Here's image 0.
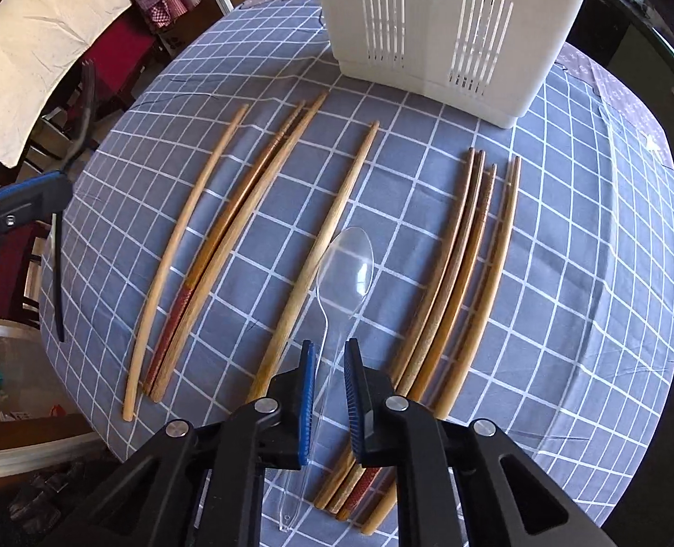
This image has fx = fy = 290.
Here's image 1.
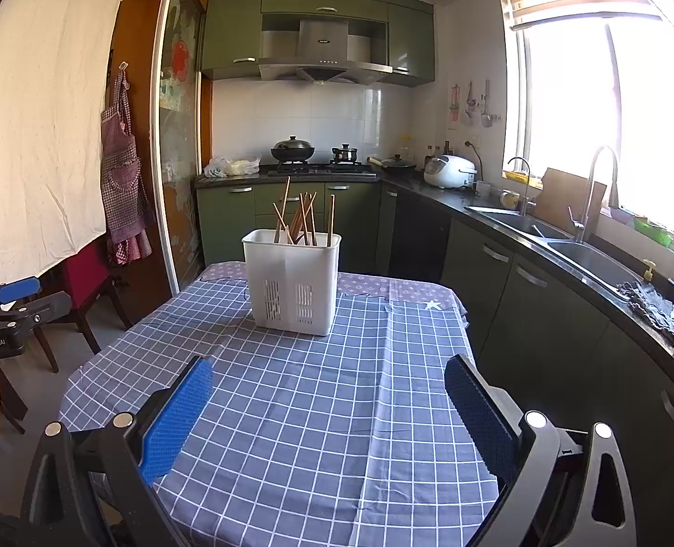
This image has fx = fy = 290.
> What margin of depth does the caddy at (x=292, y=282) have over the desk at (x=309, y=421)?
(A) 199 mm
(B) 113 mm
(B) 113 mm
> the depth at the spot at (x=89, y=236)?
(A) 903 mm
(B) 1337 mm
(A) 903 mm
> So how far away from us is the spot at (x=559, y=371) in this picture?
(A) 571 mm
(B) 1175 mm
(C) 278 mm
(A) 571 mm
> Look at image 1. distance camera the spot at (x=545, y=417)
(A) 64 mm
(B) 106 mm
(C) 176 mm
(A) 64 mm
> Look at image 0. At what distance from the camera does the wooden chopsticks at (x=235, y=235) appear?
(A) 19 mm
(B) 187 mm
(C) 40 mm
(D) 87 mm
(B) 187 mm
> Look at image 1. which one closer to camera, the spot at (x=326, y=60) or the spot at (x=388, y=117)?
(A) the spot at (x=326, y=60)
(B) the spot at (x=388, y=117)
(A) the spot at (x=326, y=60)
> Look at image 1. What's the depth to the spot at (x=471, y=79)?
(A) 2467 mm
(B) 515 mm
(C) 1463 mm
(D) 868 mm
(C) 1463 mm
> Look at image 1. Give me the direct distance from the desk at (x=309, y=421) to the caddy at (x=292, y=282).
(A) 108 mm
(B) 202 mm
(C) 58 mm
(B) 202 mm
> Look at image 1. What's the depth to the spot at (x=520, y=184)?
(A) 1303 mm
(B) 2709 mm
(A) 1303 mm
